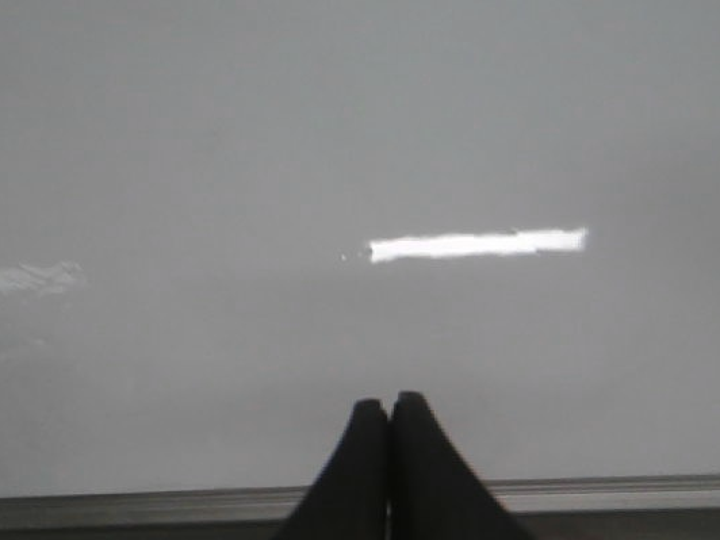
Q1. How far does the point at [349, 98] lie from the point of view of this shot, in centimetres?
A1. The camera is 36.2 cm from the point at [349, 98].

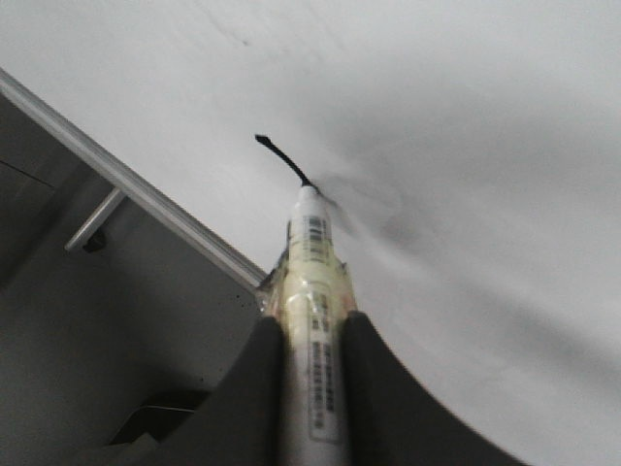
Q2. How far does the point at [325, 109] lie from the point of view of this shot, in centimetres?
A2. The camera is 15.2 cm from the point at [325, 109].

